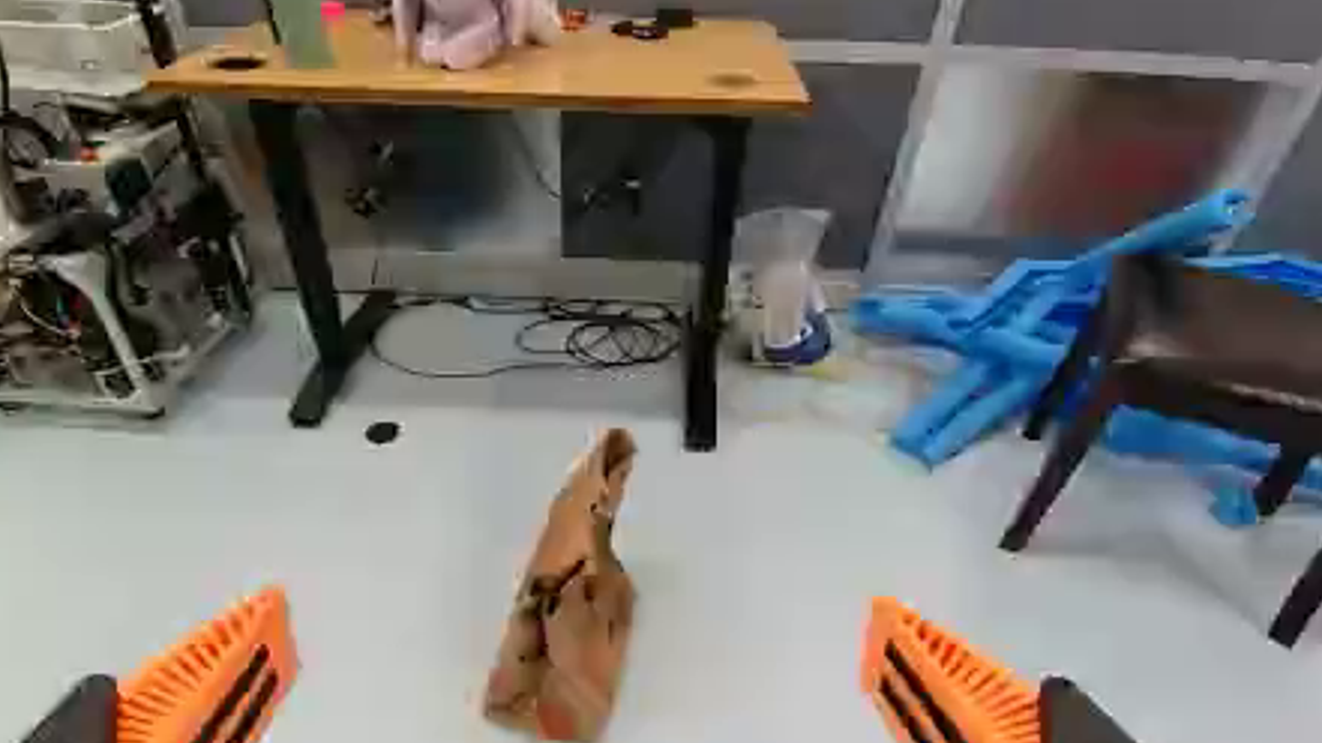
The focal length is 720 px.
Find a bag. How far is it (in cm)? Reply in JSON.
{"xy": [568, 618], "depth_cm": 93.1}
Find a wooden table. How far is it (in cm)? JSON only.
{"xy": [652, 82], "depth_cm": 115.3}
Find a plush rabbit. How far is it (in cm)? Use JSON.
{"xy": [463, 4], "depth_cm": 114.5}
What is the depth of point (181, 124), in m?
1.539
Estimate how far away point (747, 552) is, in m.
1.336
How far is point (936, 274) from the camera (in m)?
1.935
